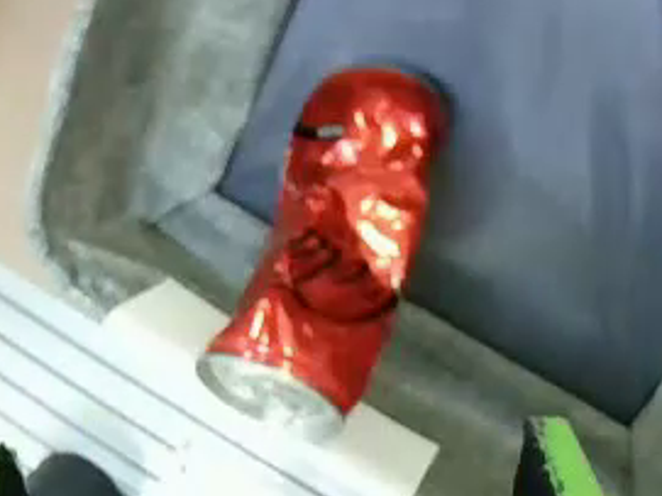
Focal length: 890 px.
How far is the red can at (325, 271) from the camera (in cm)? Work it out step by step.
Actual size ≈ 13.1 cm
Edge pixels: (264, 418), (407, 75)
Size in pixels = √((407 − 264)² + (418 − 75)²) = 372 px
Depth = focal length × actual size / size in pixels = 890 × 13.1 / 372 = 31.3 cm
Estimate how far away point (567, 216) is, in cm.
33.0
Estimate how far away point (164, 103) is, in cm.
35.4
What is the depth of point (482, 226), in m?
0.34
